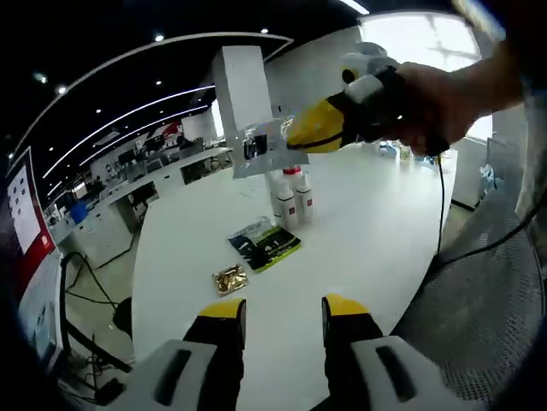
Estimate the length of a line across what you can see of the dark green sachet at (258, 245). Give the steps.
Real span ~ 11.4 cm
Edge pixels: (242, 256), (285, 229)
Span in pixels = sqrt((285 - 242)**2 + (256 - 229)**2) = 51 px
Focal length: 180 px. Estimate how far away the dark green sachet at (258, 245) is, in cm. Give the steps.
Distance from the camera = focal length * real span / span in pixels = 180 * 11.4 / 51 = 40.2 cm
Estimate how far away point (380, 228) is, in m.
0.362
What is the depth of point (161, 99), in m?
3.149
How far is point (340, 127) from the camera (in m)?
0.122
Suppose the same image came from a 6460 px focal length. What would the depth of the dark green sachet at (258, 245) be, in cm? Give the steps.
Distance from the camera = focal length * real span / span in pixels = 6460 * 11.4 / 51 = 1444.0 cm
